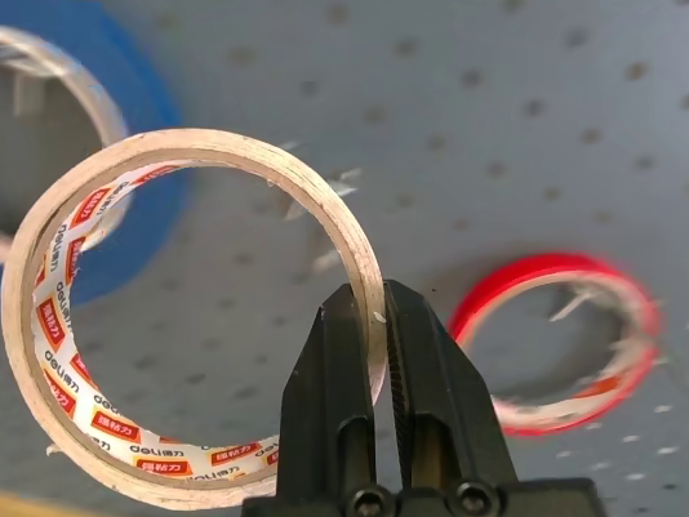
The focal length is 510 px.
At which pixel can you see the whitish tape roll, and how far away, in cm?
[61, 387], 13.3 cm

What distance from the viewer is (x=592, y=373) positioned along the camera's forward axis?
0.29 m

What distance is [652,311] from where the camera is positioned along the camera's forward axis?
265 mm

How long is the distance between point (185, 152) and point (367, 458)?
3.65 inches

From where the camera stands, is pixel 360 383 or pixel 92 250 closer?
pixel 360 383

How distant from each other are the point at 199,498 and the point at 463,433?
0.08 meters

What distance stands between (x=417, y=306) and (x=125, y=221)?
162 millimetres

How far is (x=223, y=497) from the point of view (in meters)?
0.13

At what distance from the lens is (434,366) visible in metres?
0.09

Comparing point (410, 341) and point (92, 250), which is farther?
point (92, 250)

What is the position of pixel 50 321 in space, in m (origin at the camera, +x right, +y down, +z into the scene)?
(-0.080, 0.017, 0.136)

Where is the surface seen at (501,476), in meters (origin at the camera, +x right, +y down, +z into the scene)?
(0.022, 0.031, 0.071)

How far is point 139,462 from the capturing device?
13.4 centimetres

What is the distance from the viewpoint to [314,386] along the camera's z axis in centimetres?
9.3

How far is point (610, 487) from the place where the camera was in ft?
1.12

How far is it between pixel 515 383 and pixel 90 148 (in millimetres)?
248

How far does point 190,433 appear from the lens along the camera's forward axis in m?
0.31

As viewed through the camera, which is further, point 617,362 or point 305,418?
point 617,362
